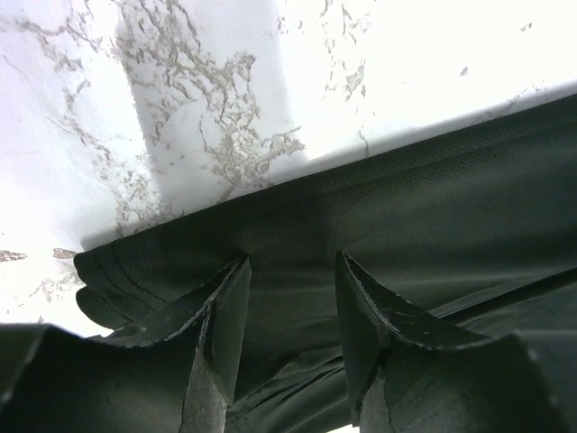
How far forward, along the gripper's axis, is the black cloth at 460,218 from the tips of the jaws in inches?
0.7 inches more.
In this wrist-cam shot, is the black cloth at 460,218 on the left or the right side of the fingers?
Confirmed: right.
